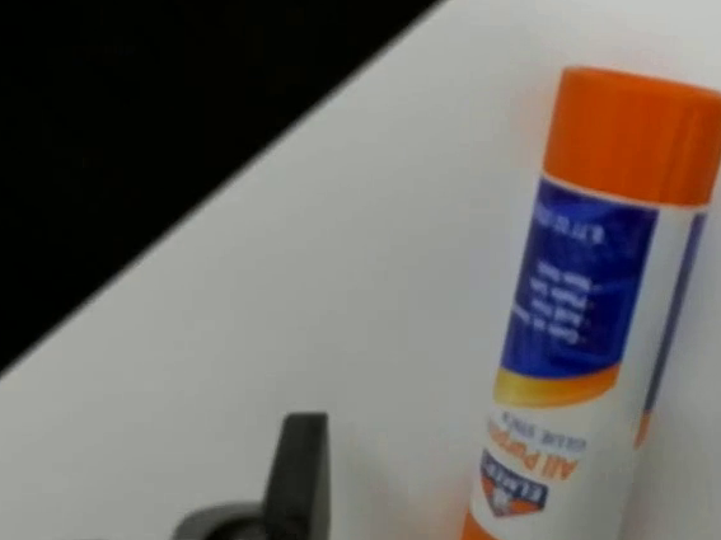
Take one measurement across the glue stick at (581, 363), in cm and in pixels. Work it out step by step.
True size ~ 2.4 cm
Edges: (503, 342), (658, 384)
Size in the image = sqrt((658 - 503)**2 + (384 - 342)**2) = 161 px
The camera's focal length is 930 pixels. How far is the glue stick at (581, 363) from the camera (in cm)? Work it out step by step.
Depth = focal length * true size / size in the image = 930 * 2.4 / 161 = 13.9 cm
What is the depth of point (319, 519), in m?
0.139
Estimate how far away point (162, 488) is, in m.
0.179
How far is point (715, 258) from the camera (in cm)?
15.8
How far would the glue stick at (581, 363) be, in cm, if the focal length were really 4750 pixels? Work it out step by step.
Depth = focal length * true size / size in the image = 4750 * 2.4 / 161 = 70.8 cm
